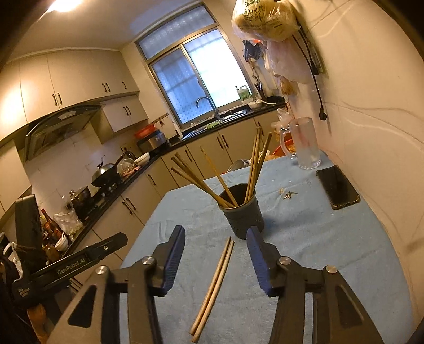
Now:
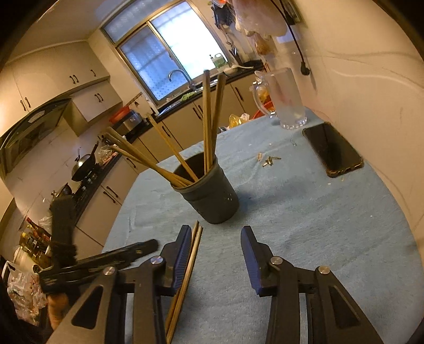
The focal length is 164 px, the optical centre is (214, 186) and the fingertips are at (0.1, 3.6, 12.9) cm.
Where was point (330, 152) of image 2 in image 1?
[337, 189]
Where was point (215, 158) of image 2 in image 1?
[254, 189]
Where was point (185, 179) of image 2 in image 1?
[228, 202]
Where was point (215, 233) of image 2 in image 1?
[244, 246]
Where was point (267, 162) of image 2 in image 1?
[287, 196]
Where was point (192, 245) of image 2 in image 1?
[224, 254]
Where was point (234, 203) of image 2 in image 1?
[261, 224]
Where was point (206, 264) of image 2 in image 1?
[236, 269]
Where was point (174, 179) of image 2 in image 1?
[221, 201]
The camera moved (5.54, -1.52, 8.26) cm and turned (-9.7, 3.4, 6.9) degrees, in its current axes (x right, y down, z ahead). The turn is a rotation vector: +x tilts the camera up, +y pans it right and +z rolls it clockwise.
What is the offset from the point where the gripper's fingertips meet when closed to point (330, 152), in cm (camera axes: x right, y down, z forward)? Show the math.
Match in image 1: (337, 189)
Lens distortion: too large to triangulate
Depth ≈ 24.3 cm
Right of the camera ≈ 21.4 cm
Down from the camera ≈ -6.4 cm
Offset = (right, down, depth) − fingertips = (21.4, -6.4, 24.3) − (0.1, 3.6, 12.9) = (21.3, -10.0, 11.4) cm
If I closed now, would that point be between the fingertips? no
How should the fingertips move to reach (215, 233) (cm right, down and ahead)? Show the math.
Match in image 1: (244, 246)
Lens distortion: too large to triangulate
Depth ≈ 26.5 cm
Right of the camera ≈ 0.0 cm
Down from the camera ≈ 7.8 cm
Offset = (right, down, depth) − fingertips = (0.0, 7.8, 26.5) − (0.1, 3.6, 12.9) = (-0.1, 4.2, 13.6) cm
If I closed now, would that point be between the fingertips? no
